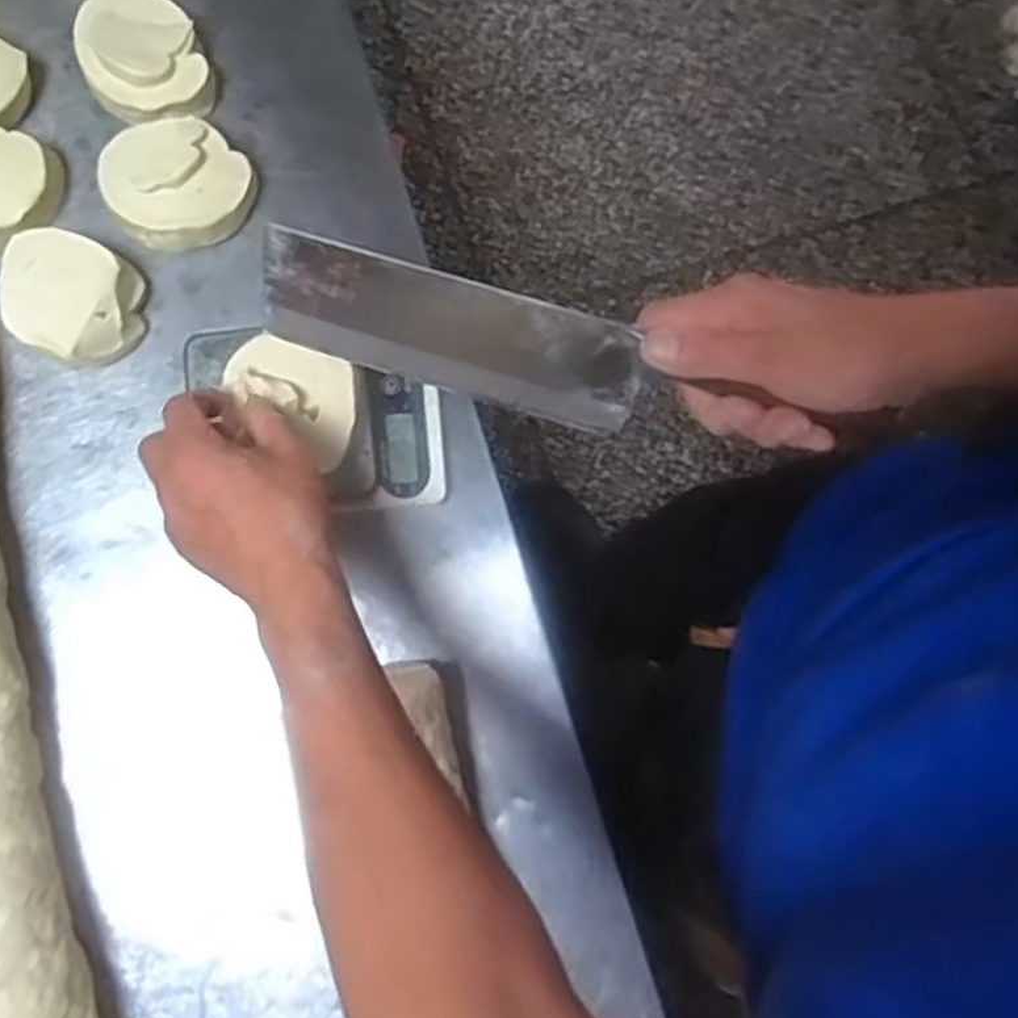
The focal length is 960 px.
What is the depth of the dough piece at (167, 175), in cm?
69.1
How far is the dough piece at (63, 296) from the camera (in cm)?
67.0
